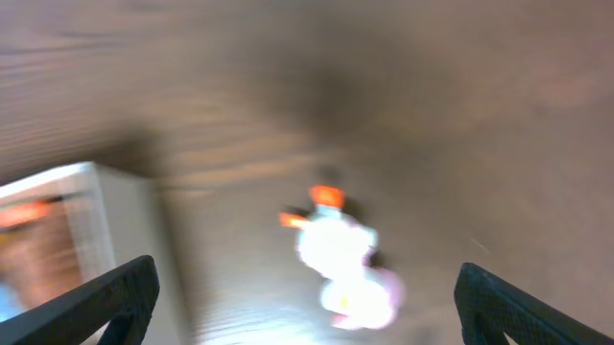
sensor-to-spot at pixel <401, 42> distance ... 356 mm
the spot at pixel <62, 261> distance from viewpoint ... 233 mm
the spot at pixel <516, 234> / the spot at pixel <173, 69> distance ... 412 mm
the spot at pixel <401, 42> to the spot at pixel <362, 120> dist ... 105 mm
